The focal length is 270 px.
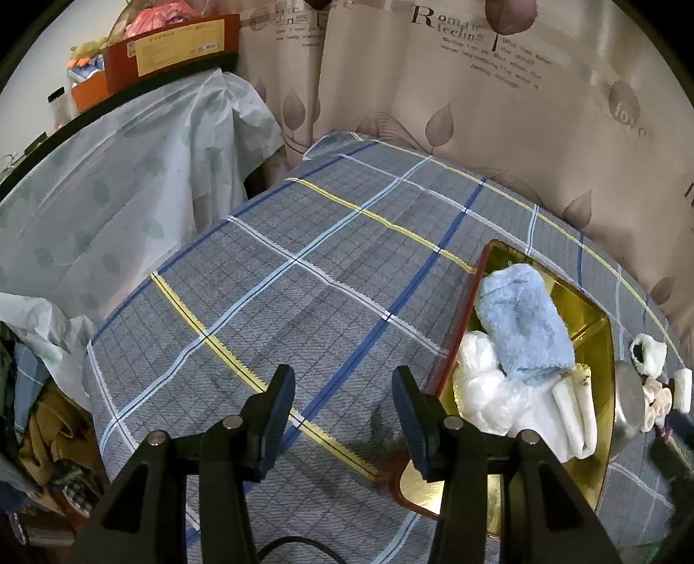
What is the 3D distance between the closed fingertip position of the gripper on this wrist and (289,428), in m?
0.070

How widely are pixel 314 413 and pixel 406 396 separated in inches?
3.71

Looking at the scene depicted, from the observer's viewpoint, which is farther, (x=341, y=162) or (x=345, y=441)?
(x=341, y=162)

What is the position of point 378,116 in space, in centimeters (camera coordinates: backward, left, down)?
(-43.1, -7.1, -36.0)

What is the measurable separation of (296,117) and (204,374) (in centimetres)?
47.0

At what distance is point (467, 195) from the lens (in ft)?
1.137

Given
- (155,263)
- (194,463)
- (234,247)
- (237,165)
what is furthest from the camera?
(237,165)

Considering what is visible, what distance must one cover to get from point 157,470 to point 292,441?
0.118 meters

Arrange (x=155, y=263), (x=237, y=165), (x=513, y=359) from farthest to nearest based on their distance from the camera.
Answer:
1. (x=237, y=165)
2. (x=155, y=263)
3. (x=513, y=359)

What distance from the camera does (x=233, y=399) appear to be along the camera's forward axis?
169 mm

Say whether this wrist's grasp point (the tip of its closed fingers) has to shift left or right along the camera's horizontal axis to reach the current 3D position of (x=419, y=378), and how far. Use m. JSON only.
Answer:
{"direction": "right", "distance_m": 0.058}

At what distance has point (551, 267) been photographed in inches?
10.90

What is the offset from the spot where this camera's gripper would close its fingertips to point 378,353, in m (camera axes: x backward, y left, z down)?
(-0.069, -0.028, 0.007)

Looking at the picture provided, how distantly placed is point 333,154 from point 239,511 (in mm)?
454

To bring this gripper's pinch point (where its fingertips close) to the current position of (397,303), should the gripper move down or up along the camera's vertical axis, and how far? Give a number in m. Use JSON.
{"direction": "up", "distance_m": 0.031}

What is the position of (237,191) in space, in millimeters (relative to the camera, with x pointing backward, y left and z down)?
(-688, 304, -315)

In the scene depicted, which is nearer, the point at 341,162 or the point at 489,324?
the point at 489,324

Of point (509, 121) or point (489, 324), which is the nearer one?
point (489, 324)

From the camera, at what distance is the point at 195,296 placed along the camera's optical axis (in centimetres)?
21.6

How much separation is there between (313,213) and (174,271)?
167mm

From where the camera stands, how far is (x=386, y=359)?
0.646 ft

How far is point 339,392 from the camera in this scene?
0.179 meters

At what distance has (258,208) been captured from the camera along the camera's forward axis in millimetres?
294

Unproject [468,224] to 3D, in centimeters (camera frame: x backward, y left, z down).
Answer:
(-30.5, -16.3, -9.7)

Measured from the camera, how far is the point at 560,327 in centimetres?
14.9

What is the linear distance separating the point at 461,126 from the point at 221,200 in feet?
2.030

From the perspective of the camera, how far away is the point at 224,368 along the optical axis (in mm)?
182
